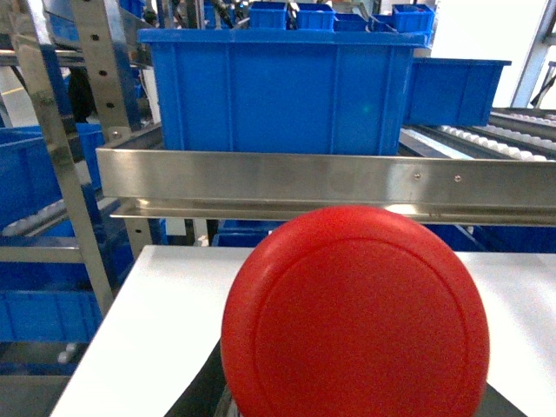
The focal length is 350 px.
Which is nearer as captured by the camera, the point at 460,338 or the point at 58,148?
the point at 460,338

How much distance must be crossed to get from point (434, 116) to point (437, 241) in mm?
1029

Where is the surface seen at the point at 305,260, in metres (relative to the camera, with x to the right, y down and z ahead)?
(0.004, 0.008, 0.068)

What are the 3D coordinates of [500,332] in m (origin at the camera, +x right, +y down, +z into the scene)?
(0.278, 0.149, 0.449)

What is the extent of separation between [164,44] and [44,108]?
0.686 ft

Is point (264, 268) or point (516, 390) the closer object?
point (264, 268)

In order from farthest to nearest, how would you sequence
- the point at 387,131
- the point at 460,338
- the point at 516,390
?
the point at 387,131 > the point at 516,390 > the point at 460,338

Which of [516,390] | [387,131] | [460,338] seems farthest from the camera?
[387,131]

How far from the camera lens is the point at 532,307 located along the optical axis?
48.8cm

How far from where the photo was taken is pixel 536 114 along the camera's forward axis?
1.368 m

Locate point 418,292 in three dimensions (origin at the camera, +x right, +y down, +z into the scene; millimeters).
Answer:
(26, 14, 67)

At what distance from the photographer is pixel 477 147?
0.787 meters

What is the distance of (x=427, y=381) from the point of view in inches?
2.62

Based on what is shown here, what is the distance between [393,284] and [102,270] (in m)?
0.648

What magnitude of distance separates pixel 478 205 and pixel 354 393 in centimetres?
51.9

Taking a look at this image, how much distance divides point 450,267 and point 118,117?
61.1cm

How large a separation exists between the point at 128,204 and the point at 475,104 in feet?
3.049

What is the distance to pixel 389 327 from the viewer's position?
2.67 inches

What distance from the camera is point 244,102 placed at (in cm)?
45.0

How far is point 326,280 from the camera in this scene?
0.068m

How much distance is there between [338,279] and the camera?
0.224ft

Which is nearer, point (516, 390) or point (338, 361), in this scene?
point (338, 361)

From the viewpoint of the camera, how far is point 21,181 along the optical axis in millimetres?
780
